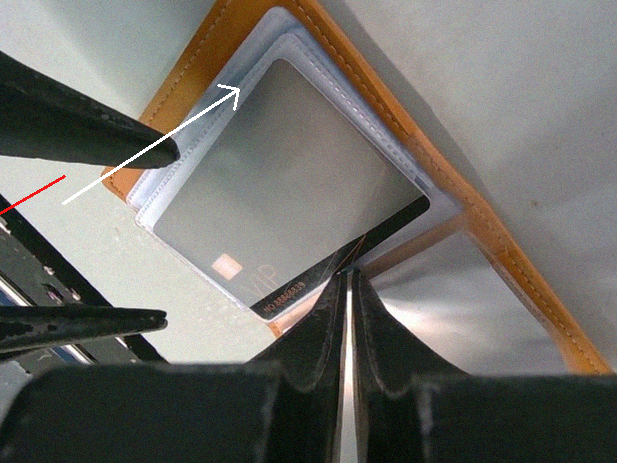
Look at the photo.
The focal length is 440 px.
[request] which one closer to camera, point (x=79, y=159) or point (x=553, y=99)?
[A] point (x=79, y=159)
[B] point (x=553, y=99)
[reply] B
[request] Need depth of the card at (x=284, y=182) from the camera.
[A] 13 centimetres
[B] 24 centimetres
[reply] A
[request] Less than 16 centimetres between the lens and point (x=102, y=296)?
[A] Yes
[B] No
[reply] B
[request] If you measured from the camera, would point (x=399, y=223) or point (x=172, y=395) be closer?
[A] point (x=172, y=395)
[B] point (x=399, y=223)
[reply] A
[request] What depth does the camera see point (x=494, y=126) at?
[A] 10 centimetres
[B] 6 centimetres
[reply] A
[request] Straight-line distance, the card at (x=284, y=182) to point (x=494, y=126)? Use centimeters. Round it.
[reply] 6 centimetres.
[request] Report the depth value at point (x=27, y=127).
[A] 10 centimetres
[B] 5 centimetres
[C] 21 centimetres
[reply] A
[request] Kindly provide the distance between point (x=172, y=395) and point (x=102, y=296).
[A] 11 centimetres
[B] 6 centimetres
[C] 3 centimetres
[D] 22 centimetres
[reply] D
